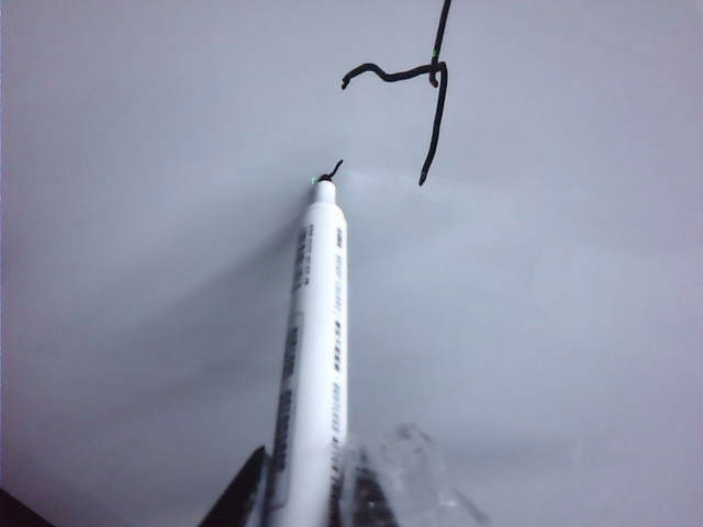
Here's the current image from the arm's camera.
The distance from the camera to the marker pen at x=314, y=350 is 0.110 m.
The segment joining point x=263, y=499 and the marker pen at x=314, y=350 has a length of 0.033 m.
The picture puts point x=263, y=499 at a depth of 0.084 m.
Comparing point x=317, y=392 with point x=322, y=237, the nearer to the camera is point x=317, y=392.
Between point x=322, y=237 and point x=333, y=366, the distance is 0.038 m.
